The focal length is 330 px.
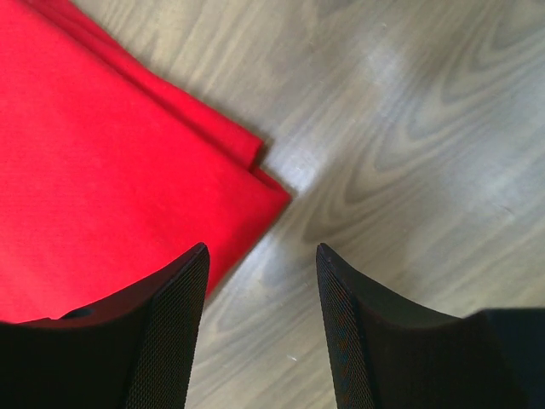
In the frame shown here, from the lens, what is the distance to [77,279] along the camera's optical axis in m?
0.189

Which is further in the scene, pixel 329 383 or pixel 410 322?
pixel 329 383

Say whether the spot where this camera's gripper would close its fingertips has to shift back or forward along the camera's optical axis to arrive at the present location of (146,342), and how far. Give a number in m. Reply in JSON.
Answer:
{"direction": "back", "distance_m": 0.072}

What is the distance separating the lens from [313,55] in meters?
0.156

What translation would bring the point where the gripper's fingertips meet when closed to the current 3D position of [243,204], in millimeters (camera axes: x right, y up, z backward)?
(-9, 21, -15)

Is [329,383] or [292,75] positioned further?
[329,383]

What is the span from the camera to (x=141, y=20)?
0.180 meters

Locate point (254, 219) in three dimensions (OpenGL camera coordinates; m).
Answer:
(-0.010, -0.005, -0.166)

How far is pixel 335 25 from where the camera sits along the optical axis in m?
0.151

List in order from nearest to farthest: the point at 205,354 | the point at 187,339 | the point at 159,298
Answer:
the point at 159,298
the point at 187,339
the point at 205,354

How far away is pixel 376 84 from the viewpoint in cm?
15.0

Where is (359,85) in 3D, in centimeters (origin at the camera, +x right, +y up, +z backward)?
(3.9, 5.6, -15.2)

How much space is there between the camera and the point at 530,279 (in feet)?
0.478

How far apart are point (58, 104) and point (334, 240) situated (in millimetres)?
162

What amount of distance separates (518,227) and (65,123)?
0.744ft

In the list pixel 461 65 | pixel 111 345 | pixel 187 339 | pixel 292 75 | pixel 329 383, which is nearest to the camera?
pixel 111 345

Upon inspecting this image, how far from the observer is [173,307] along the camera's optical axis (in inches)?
3.78

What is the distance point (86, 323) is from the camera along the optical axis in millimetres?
64

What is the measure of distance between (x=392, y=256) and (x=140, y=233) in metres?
0.129

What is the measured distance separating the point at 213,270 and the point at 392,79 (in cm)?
12.5

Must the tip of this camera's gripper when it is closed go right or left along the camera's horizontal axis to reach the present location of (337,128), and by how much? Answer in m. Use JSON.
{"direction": "right", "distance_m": 0.036}

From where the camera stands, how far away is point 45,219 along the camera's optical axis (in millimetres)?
190

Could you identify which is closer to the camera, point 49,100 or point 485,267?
point 485,267

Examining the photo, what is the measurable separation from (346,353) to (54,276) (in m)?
0.184

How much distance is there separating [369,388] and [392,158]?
0.112 m

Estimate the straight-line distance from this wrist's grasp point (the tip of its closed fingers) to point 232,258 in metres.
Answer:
0.029

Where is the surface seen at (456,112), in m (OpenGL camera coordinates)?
(0.079, 0.042, -0.143)
